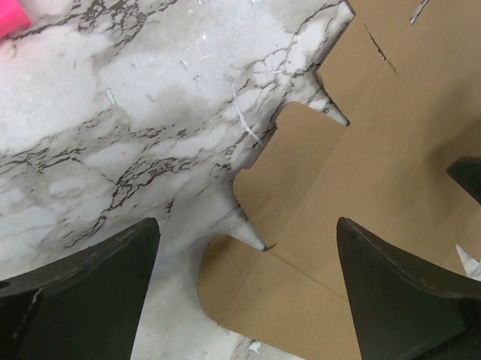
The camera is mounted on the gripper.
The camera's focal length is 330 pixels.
<question>left shift needed to align gripper with the paper box at (406, 150)?</question>
<answer>no</answer>
<question>How much reach is still needed along the approach axis to get level with the paper box at (406, 150)?</question>
<answer>3.3 in</answer>
